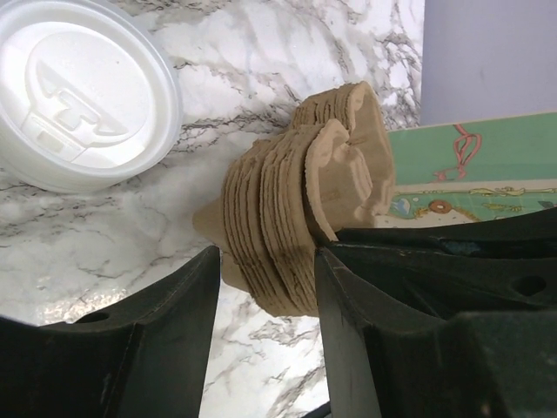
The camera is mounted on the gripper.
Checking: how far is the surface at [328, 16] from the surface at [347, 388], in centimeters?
40.4 centimeters.

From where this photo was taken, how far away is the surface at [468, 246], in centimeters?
13.2 centimeters.

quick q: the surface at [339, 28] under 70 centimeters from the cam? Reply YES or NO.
YES.

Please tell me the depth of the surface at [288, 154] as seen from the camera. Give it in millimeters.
170 millimeters.

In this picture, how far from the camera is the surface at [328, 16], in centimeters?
38.3 centimeters.

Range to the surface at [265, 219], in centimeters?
16.5 centimeters.

